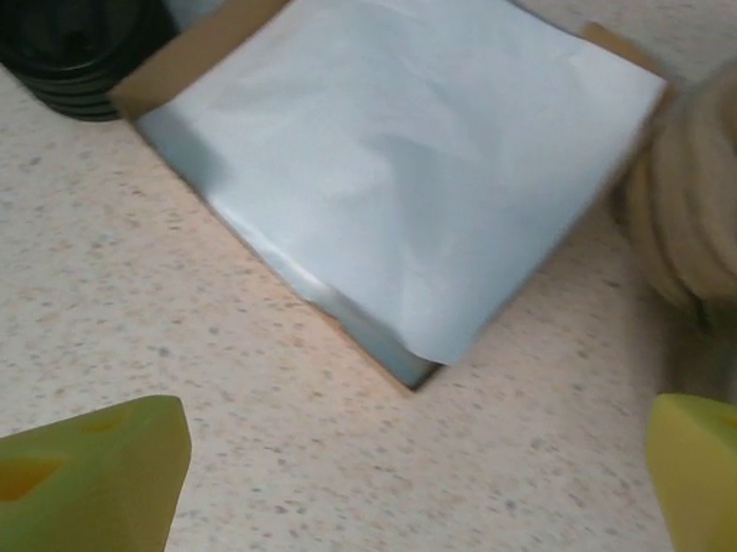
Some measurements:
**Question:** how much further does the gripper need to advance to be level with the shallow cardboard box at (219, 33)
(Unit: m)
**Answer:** about 0.247 m

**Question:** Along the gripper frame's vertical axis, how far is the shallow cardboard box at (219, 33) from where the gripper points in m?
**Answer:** 0.026 m up

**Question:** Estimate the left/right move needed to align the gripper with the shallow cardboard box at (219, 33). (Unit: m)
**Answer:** 0.105 m to the left

